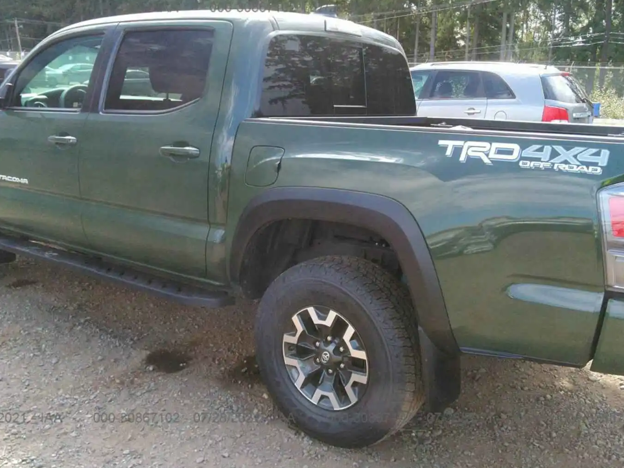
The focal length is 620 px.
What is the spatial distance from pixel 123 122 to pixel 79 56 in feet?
2.61

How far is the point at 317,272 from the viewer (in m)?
2.88

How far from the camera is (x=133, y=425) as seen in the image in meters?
3.14

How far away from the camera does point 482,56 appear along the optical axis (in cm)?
4764

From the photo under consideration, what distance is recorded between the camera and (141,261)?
3.65 meters

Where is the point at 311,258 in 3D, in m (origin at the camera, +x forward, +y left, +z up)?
(3.19, 0.00, -0.13)

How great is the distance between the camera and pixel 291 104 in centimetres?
337

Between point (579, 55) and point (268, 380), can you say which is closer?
point (268, 380)

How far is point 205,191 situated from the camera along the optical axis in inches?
125

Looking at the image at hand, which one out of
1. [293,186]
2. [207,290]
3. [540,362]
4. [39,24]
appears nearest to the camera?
[540,362]

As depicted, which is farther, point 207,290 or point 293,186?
point 207,290

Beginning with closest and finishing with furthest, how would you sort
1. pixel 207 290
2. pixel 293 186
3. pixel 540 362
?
pixel 540 362 < pixel 293 186 < pixel 207 290

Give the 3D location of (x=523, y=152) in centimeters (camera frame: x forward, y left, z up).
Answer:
(229, -78, 30)

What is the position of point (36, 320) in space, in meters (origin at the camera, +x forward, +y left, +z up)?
(4.32, 1.91, -0.60)

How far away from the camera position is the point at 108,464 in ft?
9.28

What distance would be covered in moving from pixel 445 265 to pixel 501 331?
336 millimetres

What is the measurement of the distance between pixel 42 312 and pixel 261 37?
2594 millimetres

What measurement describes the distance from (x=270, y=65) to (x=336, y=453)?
1.97 meters

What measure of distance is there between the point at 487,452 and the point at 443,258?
1102 millimetres

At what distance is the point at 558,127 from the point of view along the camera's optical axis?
347cm

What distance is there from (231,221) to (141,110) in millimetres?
947

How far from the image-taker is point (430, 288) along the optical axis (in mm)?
2540

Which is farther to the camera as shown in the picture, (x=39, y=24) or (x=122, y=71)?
(x=39, y=24)
